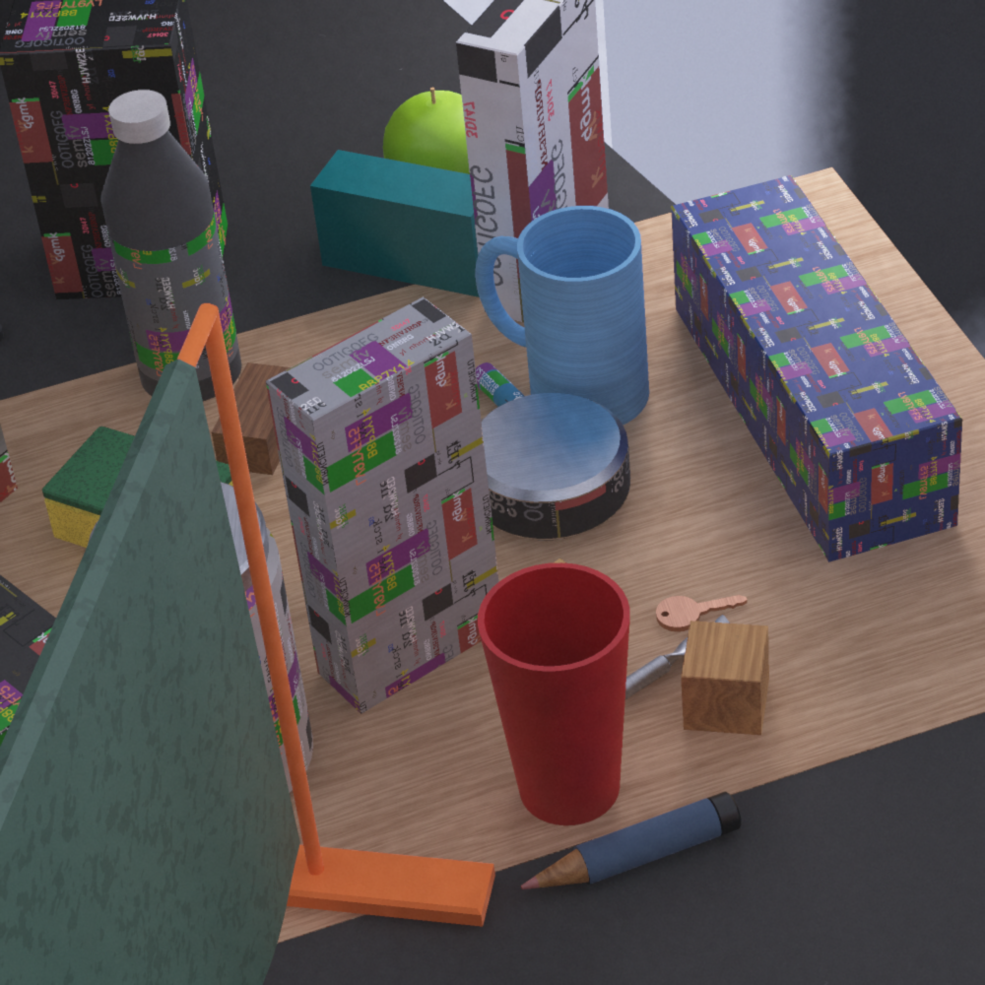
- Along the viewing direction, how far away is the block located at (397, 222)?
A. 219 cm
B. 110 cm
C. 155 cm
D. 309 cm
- C.
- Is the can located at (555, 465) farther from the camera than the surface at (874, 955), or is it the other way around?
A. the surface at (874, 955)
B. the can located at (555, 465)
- B.
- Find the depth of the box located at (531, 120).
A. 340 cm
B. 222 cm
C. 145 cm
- C.
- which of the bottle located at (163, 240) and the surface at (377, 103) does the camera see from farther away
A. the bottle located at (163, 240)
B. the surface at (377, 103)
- B.
